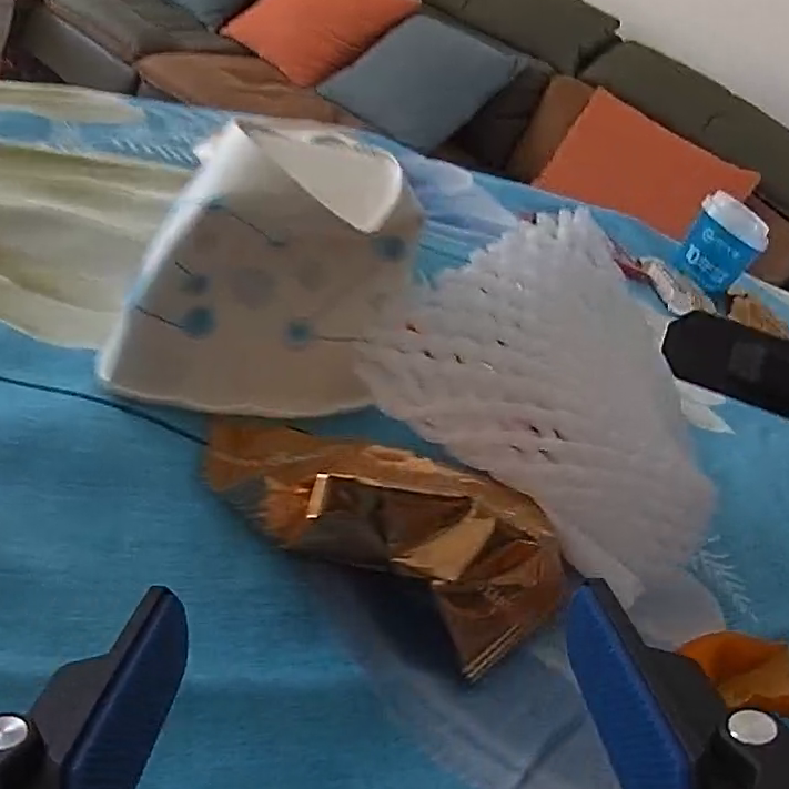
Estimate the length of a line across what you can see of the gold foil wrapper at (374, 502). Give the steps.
True span ≈ 9.2 cm
Opposite edges: (262, 423), (544, 622)
Apparent span = sqrt((544 - 262)^2 + (622 - 423)^2) = 345 px
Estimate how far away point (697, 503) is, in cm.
19.7
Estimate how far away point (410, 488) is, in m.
0.157
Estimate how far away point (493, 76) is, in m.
1.438
